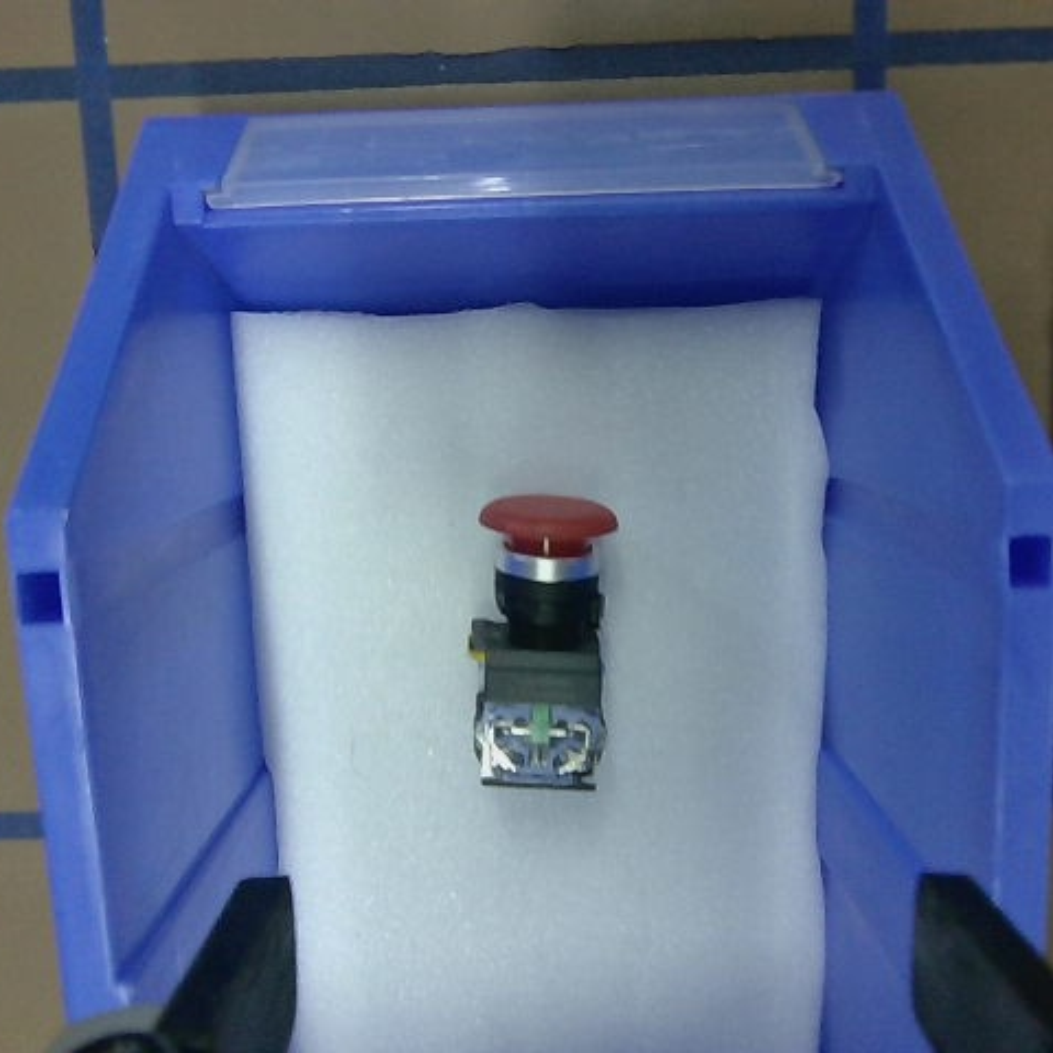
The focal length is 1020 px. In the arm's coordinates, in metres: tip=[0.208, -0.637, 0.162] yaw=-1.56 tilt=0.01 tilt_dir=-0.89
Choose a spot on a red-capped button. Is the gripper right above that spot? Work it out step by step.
Red-capped button: pixel (545, 637)
Spot straight below the gripper: (579, 695)
Gap right in the picture ≈ -0.009 m
Gap up in the picture ≈ 0.015 m
Picture right, in the arm's axes = (cos(yaw), sin(yaw)) = (cos(-1.56), sin(-1.56)) = (0.011, -1.000)
Picture up, in the arm's axes = (-sin(yaw), cos(yaw)) = (1.000, 0.011)
Move = gap right × picture right + gap up × picture up = -0.009 × (0.011, -1.000) + 0.015 × (1.000, 0.011) = (0.015, 0.009) m
New position = tip + move = (0.208, -0.637) + (0.015, 0.009) = (0.223, -0.628) m
Length of the move = √(0.015² + 0.009²) = 0.017 m
Lined up (within 0.02 m)? 0.017 < 0.02, so yes
